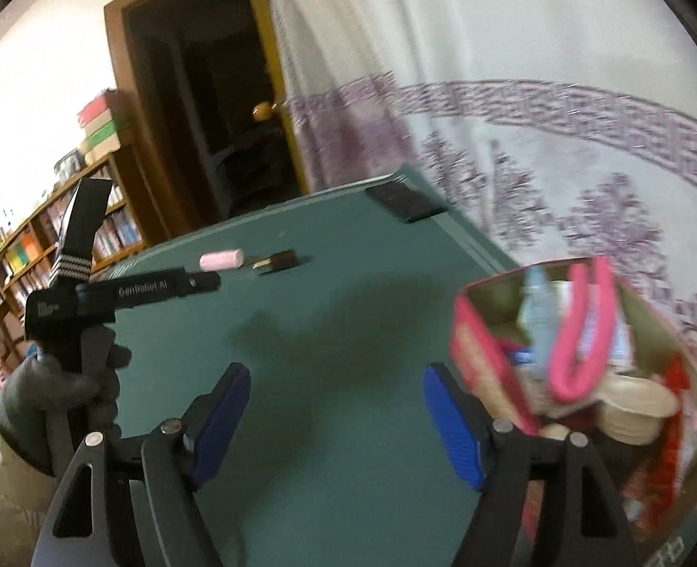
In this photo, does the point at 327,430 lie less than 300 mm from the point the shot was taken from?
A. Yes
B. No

A

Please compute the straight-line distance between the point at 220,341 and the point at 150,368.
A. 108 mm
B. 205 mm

A

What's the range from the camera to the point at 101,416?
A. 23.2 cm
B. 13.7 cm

B

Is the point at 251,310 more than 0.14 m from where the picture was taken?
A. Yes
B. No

A

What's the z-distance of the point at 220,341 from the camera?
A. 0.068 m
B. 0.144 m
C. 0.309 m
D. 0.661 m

C

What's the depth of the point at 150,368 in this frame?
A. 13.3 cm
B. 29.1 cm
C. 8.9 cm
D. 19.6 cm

B

